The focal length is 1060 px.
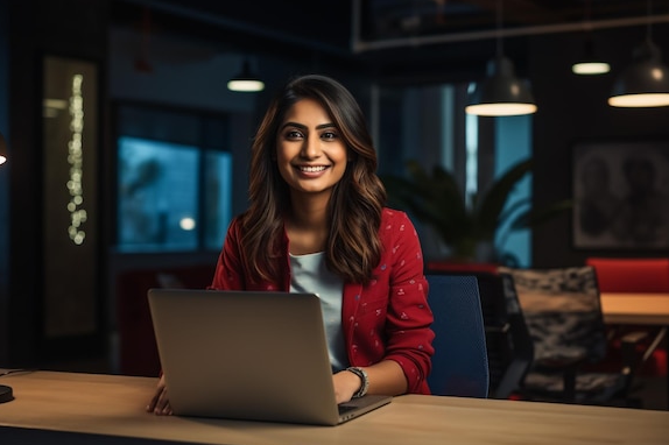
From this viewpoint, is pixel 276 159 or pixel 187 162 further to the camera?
pixel 187 162

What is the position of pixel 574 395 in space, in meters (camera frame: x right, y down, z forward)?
(1.01, 0.73, 4.50)

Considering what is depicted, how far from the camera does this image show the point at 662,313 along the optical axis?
4.81m

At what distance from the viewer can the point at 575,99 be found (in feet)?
31.4

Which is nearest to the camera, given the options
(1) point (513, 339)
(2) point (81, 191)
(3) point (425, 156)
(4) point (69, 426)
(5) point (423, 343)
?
(4) point (69, 426)

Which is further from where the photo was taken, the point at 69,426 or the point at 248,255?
the point at 248,255

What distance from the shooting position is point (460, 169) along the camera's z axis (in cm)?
1174

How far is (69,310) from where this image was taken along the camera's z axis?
8.64m

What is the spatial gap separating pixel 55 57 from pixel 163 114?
4.85 m

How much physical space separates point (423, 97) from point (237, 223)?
9.86m

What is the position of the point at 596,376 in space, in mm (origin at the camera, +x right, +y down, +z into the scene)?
(1179, 696, 4789)

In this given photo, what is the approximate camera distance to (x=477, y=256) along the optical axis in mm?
10433

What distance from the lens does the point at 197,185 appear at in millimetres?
13997

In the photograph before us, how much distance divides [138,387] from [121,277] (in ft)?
16.2

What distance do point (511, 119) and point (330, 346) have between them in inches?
367

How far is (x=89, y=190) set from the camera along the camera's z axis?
8.71 metres

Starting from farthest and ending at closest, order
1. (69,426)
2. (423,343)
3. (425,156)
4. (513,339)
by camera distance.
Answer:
(425,156) > (513,339) > (423,343) > (69,426)

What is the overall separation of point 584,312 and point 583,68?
3.22 metres

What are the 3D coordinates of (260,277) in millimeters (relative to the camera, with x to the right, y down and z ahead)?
(-171, 128, 2452)

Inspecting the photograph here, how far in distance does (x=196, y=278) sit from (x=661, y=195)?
13.4 ft

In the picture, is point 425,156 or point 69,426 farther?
point 425,156

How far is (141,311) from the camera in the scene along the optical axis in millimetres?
7078

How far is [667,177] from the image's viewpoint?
362 inches
